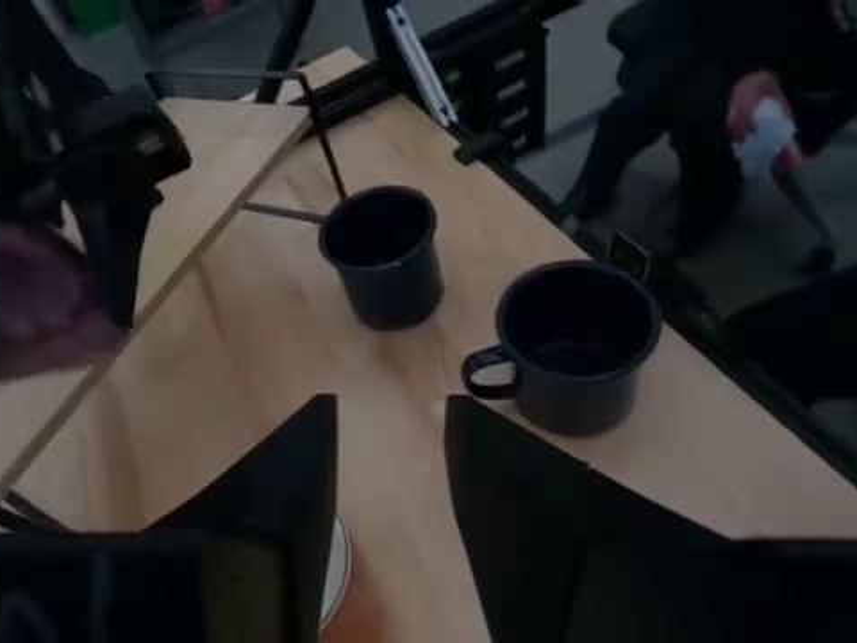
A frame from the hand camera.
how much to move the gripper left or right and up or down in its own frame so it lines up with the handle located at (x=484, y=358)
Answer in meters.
right: 0.084 and down: 0.103
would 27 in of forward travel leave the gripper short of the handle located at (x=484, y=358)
nope
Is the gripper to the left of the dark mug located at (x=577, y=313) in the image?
yep
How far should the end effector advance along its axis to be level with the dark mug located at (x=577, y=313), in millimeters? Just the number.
320
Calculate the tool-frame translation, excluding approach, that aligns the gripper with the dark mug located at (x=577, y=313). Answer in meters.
right: 0.163 and down: 0.085
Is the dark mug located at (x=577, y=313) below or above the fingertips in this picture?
above
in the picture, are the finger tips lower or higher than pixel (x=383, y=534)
higher
